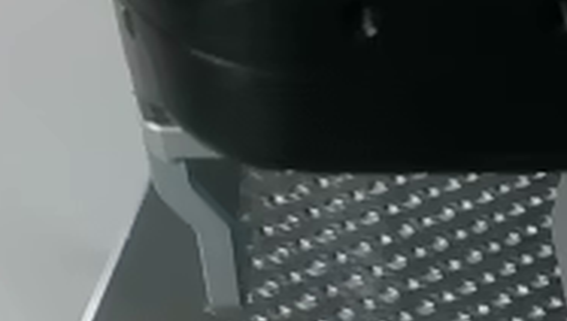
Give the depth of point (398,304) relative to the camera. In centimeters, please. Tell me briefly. The distance from the camera to point (398,304) is 45.9 centimeters.
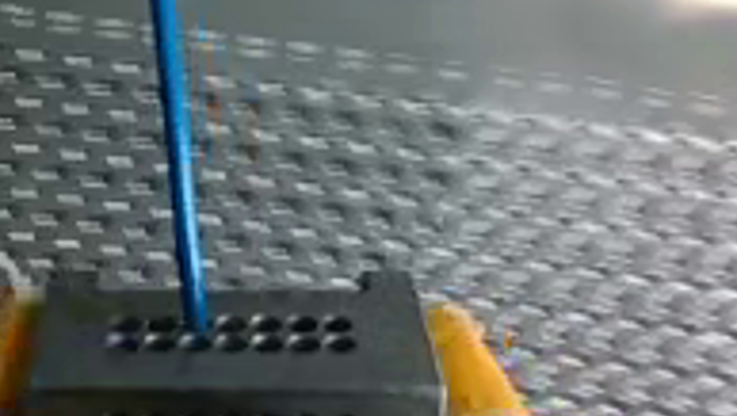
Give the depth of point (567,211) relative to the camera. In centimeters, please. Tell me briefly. The distance from the camera to point (567,211) is 49.1 centimeters.
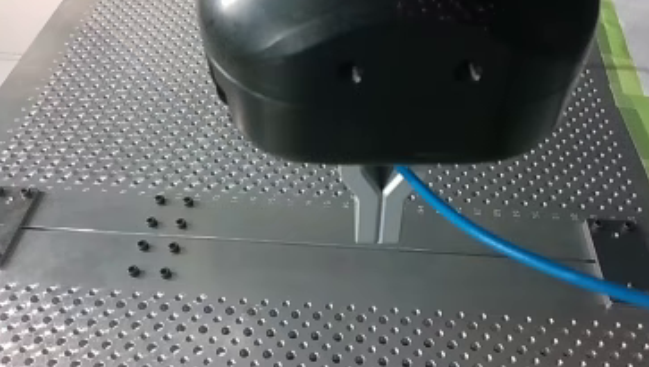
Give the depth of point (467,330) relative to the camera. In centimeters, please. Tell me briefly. The distance from the camera to point (467,330) is 47.7 centimeters.
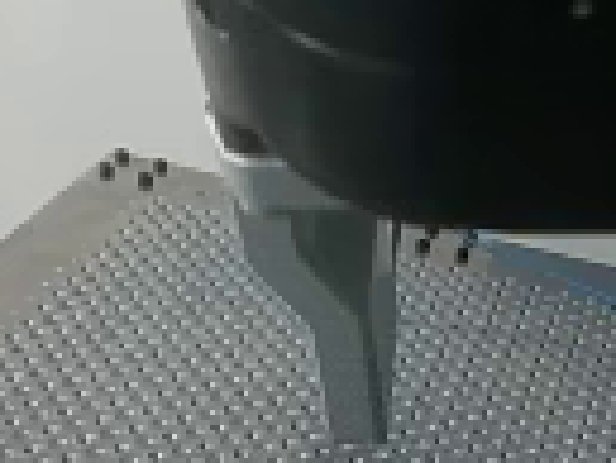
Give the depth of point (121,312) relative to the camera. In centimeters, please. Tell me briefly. The distance from the camera to point (121,312) is 92.5 centimeters.
